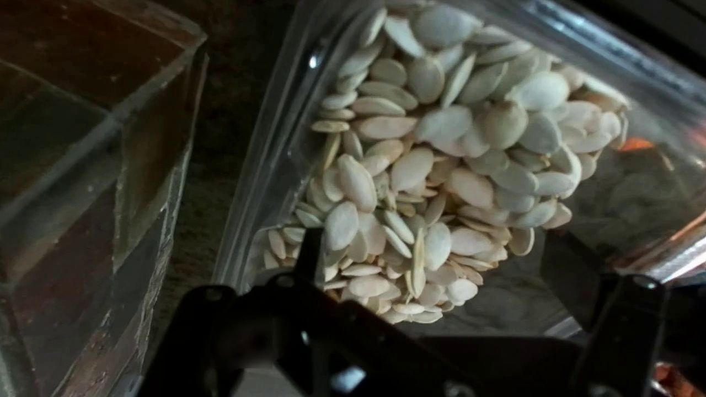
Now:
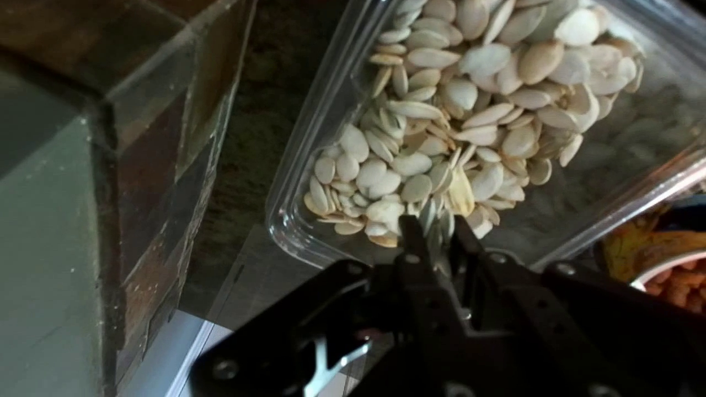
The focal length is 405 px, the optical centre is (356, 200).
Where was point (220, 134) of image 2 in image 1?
[174, 204]
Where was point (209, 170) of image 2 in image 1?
[163, 241]
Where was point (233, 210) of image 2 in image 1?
[194, 277]
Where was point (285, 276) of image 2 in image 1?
hidden
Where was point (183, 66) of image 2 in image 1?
[104, 163]
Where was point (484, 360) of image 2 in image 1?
on the gripper
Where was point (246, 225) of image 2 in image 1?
hidden
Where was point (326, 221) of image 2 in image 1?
hidden
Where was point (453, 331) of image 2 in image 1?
on the gripper
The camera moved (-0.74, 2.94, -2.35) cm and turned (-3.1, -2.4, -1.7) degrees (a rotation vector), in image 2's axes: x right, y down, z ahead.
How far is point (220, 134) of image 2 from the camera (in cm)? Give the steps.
In image 1: (174, 204)
Lens distortion: small
Without the rotation = (174, 204) rotated by (3.1, 2.4, 1.7) degrees = (194, 177)
Parallax in y = 177 − 134 = 43 px
Pixels from centre = 177 − 200 = -23 px
Depth = (focal length × move down − pixels from centre × move ahead) ÷ parallax = (405 × 2.94 − (-23) × (-2.35)) ÷ 43 = (1190.7 − 54.05) ÷ 43 = 1136.65 ÷ 43 = 26.4 cm
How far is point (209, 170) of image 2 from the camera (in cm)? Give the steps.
In image 1: (163, 241)
Lens distortion: small
Without the rotation = (163, 241) rotated by (3.1, 2.4, 1.7) degrees = (183, 213)
Parallax in y = 213 − 170 = 43 px
Pixels from centre = 213 − 200 = 13 px
Depth = (focal length × move down − pixels from centre × move ahead) ÷ parallax = (405 × 2.94 − 13 × (-2.35)) ÷ 43 = (1190.7 − (-30.55)) ÷ 43 = 1221.25 ÷ 43 = 28.4 cm
